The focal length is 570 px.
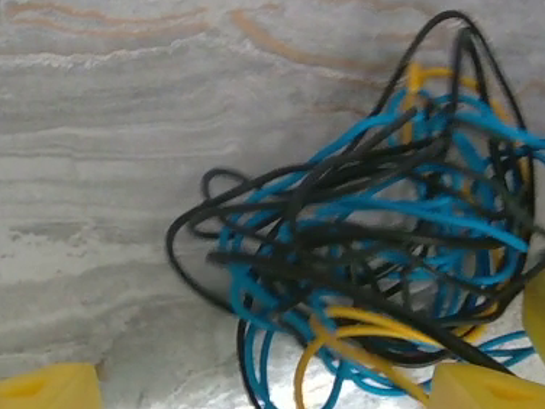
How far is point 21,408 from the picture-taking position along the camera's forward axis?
7.5 centimetres

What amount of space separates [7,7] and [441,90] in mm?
109

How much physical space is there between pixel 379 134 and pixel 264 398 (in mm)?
68

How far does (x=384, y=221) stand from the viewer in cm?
14.7

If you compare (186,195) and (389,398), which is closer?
(186,195)

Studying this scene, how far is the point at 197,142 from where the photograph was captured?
5.18 inches

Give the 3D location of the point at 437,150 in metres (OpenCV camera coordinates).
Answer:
(0.038, -0.013, 0.133)

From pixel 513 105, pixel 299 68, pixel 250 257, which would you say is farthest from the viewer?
pixel 513 105

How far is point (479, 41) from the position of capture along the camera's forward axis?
0.159 meters

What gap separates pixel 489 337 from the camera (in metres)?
0.162

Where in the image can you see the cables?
[380, 253]

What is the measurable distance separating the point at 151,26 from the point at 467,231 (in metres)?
0.087

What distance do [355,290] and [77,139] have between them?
67mm

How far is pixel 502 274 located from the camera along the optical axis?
0.136 m

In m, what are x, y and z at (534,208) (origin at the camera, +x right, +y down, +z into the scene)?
(0.070, 0.001, 0.154)

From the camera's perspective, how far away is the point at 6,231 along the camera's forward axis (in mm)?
118

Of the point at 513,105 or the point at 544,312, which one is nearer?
the point at 544,312

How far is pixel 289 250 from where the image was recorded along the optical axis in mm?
120
